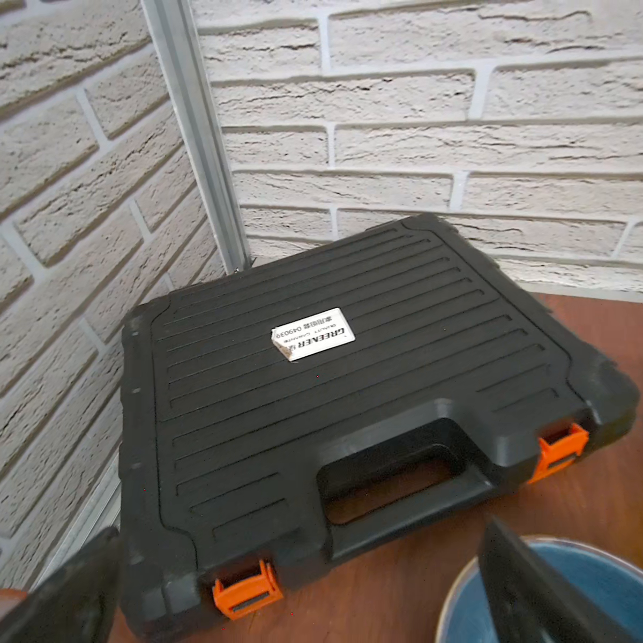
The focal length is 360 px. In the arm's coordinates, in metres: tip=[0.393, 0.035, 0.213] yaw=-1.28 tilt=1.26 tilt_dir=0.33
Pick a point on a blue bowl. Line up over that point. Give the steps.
Blue bowl: pixel (635, 599)
Going straight down, the gripper lands at: (330, 633)
Gap right in the image ≈ 0.164 m
Gap up in the image ≈ 0.012 m
Image right, in the arm's axes = (cos(yaw), sin(yaw)) = (cos(-1.28), sin(-1.28)) = (0.287, -0.958)
Image up, in the arm's axes = (-sin(yaw), cos(yaw)) = (0.958, 0.287)
Move = gap right × image right + gap up × image up = 0.164 × (0.287, -0.958) + 0.012 × (0.958, 0.287) = (0.059, -0.154) m
Goal = tip + move = (0.393, 0.035) + (0.059, -0.154) = (0.452, -0.119) m
Length of the move = √(0.059² + (-0.154)²) = 0.165 m
Already lined up (within 0.02 m)? 0.165 ≥ 0.02, so no
